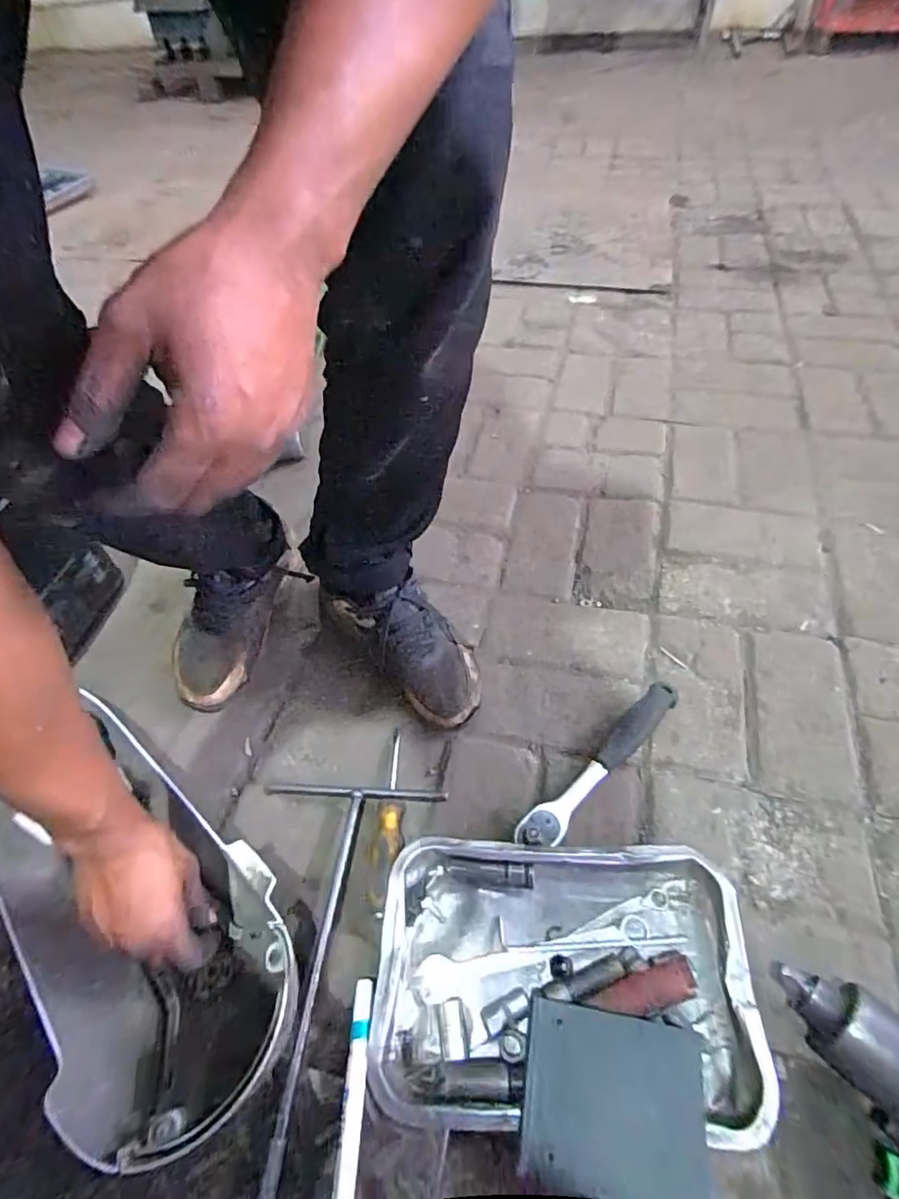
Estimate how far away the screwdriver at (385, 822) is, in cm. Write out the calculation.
Opposite edges: (401, 734), (371, 906)
Actual span across the view ≈ 18.1 cm
Span in the image = √((401 - 371)² + (906 - 734)²) = 175 px
Focal length ≈ 560 px
Distance from the camera = focal length · actual span / span in the image = 560 · 18.1 / 175 = 57.9 cm
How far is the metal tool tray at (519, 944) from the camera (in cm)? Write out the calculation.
Opposite edges: (368, 1045), (770, 1047)
Actual span across the view ≈ 34.1 cm
Span in the image = √((770 - 368)² + (1047 - 1045)²) = 402 px
Distance from the camera = focal length · actual span / span in the image = 560 · 34.1 / 402 = 47.5 cm
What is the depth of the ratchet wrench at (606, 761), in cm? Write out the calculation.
Opposite edges: (675, 690), (525, 846)
Actual span across the view ≈ 22.9 cm
Span in the image = √((675 - 525)² + (846 - 690)²) = 216 px
Distance from the camera = focal length · actual span / span in the image = 560 · 22.9 / 216 = 59.4 cm
